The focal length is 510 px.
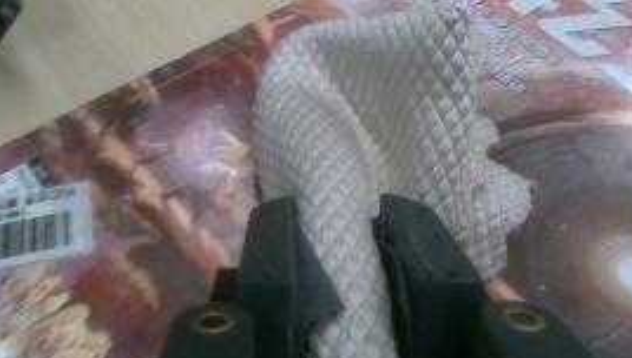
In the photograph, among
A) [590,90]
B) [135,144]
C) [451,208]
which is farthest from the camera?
[590,90]

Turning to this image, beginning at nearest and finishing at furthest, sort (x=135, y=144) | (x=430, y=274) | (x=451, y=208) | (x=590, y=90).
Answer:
(x=430, y=274)
(x=451, y=208)
(x=135, y=144)
(x=590, y=90)

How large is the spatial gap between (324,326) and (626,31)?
0.489 ft

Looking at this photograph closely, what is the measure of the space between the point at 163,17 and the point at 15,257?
91 mm

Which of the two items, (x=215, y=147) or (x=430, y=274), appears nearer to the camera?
(x=430, y=274)

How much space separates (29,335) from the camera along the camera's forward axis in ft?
0.337

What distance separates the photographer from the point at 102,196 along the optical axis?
122 mm

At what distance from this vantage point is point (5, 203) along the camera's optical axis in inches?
4.69

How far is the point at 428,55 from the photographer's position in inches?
3.74

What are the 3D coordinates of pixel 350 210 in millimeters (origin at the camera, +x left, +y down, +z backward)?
(-6, 5, -87)

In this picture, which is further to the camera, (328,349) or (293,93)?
(293,93)

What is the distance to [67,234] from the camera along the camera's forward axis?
0.116 meters

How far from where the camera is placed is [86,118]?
0.442 ft

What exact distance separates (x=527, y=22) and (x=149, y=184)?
0.125 m

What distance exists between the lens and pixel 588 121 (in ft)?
0.477

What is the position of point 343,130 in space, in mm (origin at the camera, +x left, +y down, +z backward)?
(-5, -9, -100)

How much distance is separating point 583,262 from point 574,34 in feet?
0.260

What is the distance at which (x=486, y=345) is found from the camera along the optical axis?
2.50 inches

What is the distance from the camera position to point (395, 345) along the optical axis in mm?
74

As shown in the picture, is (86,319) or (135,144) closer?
(86,319)

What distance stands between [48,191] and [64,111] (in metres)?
0.032

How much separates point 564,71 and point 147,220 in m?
0.125

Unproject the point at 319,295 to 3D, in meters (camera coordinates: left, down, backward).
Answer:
(0.000, 0.017, -0.076)
